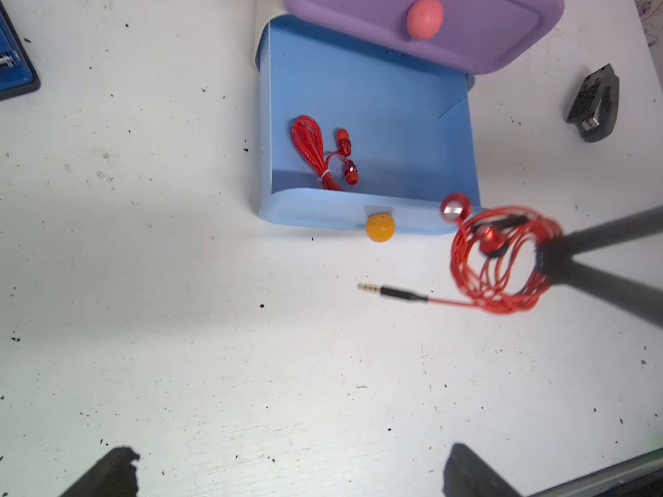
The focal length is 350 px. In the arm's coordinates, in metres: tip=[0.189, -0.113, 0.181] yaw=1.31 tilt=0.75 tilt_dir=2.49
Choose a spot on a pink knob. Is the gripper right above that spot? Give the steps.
Pink knob: pixel (425, 18)
Going straight down, the gripper lands at: (214, 390)
Error right in the image ≈ 0.117 m
Error up in the image ≈ 0.232 m
Image right, in the arm's axes = (cos(yaw), sin(yaw)) = (cos(1.31), sin(1.31)) = (0.258, 0.966)
Image up, in the arm's axes = (-sin(yaw), cos(yaw)) = (-0.966, 0.258)
Move = error right × image right + error up × image up = 0.117 × (0.258, 0.966) + 0.232 × (-0.966, 0.258) = (-0.194, 0.173) m
Goal = tip + move = (0.189, -0.113) + (-0.194, 0.173) = (-0.005, 0.060) m
Distance to move = √((-0.194)² + 0.173²) = 0.260 m
Lined up (within 0.02 m)? 0.260 ≥ 0.02, so no
